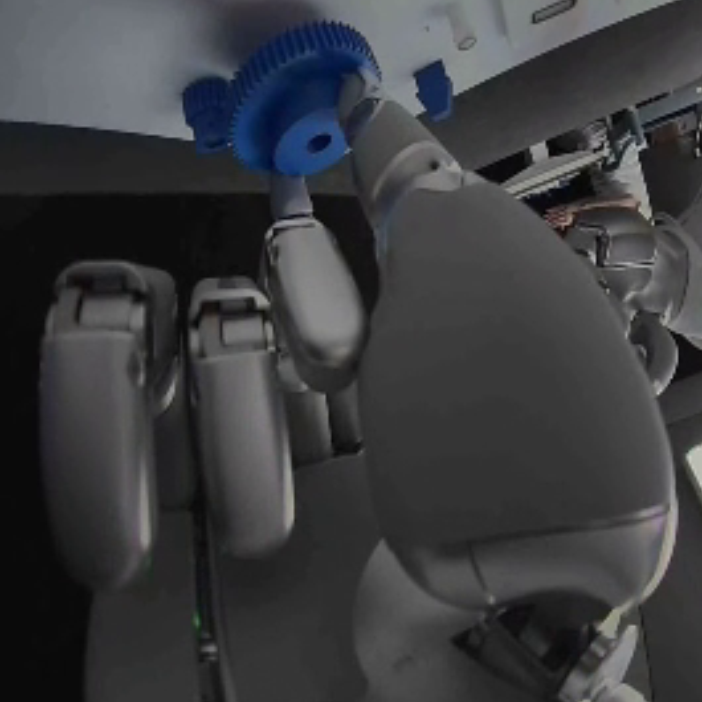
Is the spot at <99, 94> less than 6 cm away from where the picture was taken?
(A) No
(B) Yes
(A) No
